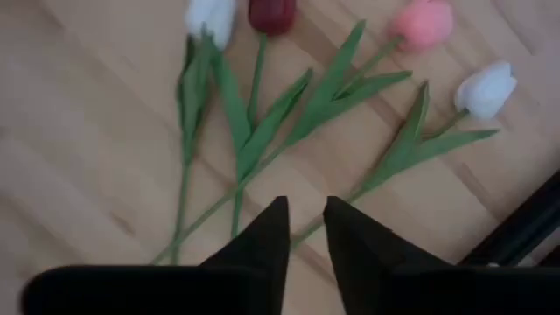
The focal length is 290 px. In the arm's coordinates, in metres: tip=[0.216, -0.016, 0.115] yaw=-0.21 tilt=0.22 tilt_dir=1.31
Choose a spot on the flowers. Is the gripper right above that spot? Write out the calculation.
Flowers: pixel (289, 96)
Where the gripper would land: (294, 160)
Offset right in the picture ≈ -0.006 m
Offset up in the picture ≈ 0.050 m
Picture right, in the arm's axes = (cos(yaw), sin(yaw)) = (cos(-0.21), sin(-0.21)) = (0.978, -0.208)
Picture up, in the arm's axes = (-sin(yaw), cos(yaw)) = (0.208, 0.978)
Move = offset right · picture right + offset up · picture up = -0.006 · (0.978, -0.208) + 0.050 · (0.208, 0.978) = (0.005, 0.050) m
New position = tip + move = (0.216, -0.016) + (0.005, 0.050) = (0.221, 0.034) m
Distance to move = √(0.005² + 0.050²) = 0.050 m
Lined up (within 0.02 m)? 0.050 ≥ 0.02, so no
